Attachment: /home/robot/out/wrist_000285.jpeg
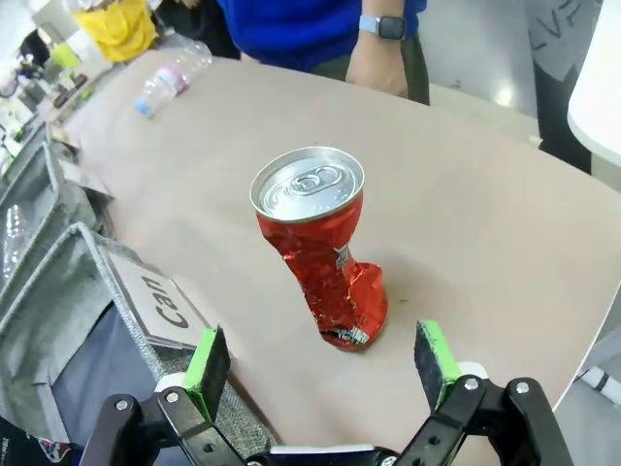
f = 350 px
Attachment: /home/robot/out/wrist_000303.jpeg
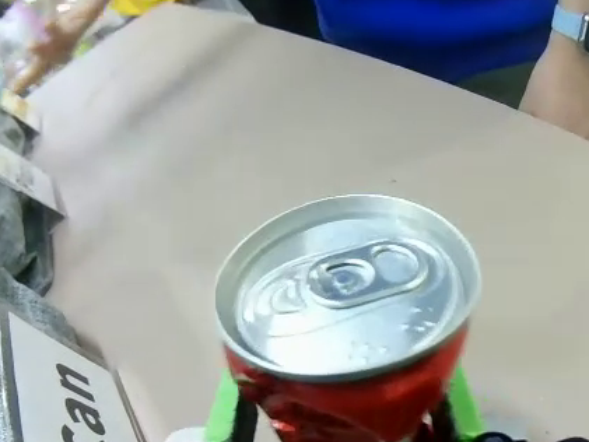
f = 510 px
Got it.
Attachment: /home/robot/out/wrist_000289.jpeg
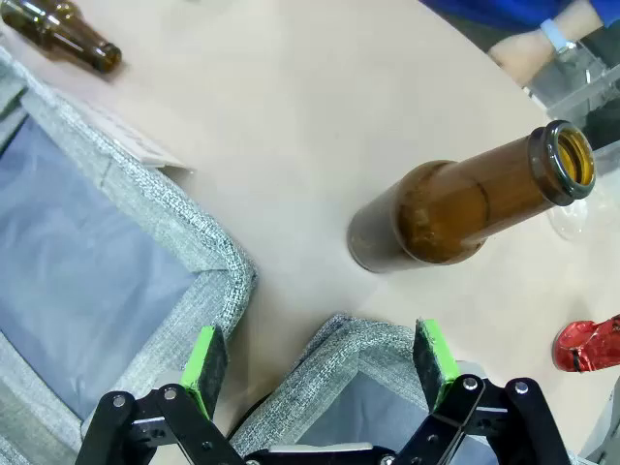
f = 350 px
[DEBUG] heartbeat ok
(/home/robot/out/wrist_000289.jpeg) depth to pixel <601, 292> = 303mm.
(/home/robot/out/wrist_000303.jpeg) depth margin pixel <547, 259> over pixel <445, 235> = 118mm.
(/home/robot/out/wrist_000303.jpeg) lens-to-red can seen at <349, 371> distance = 78mm.
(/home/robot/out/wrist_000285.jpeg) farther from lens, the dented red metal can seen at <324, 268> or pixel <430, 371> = The dented red metal can seen at <324, 268>.
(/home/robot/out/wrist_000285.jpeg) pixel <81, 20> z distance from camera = 1647mm.
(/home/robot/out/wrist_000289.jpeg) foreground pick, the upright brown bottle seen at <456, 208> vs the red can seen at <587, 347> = The upright brown bottle.
